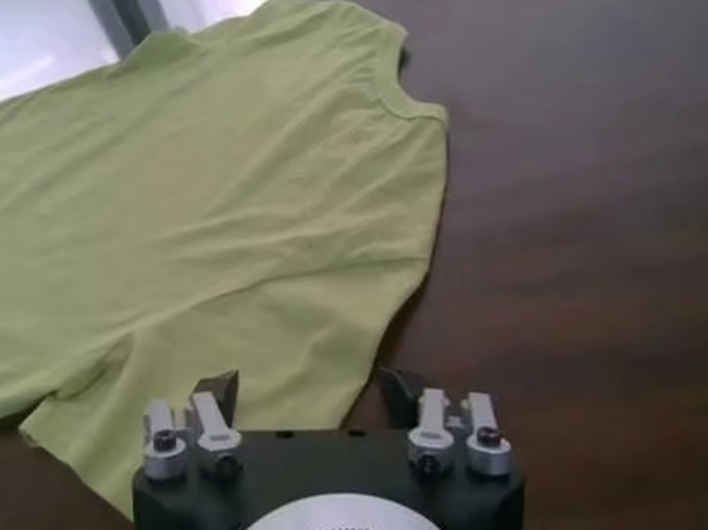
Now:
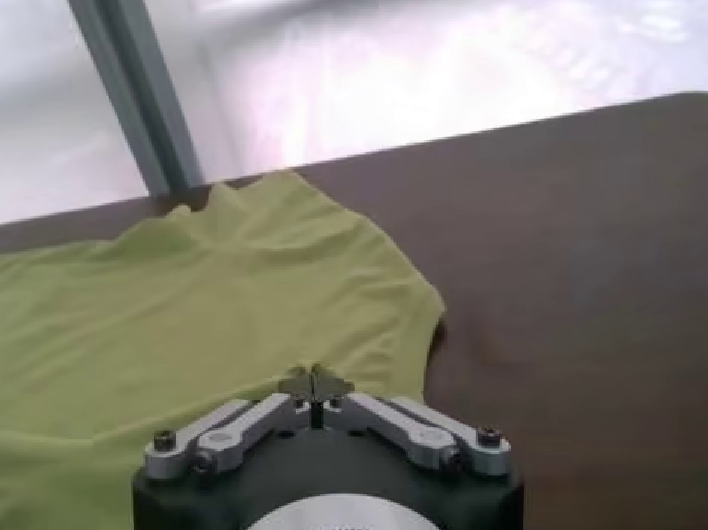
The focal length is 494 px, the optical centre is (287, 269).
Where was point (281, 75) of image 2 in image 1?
out of view
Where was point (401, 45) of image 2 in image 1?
out of view
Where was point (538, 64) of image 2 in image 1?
out of view
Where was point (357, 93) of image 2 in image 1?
out of view
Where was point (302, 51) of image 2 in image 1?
out of view
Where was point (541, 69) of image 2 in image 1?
out of view
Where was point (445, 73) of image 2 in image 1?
out of view
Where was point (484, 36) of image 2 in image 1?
out of view
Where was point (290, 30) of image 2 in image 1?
out of view
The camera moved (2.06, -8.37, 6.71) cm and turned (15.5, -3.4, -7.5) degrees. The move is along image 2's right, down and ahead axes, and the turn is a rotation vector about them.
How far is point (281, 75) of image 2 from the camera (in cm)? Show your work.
Match in image 1: out of view, so can't triangulate
Depth ≈ 65.6 cm
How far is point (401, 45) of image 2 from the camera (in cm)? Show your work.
Match in image 1: out of view, so can't triangulate
Depth ≈ 62.6 cm
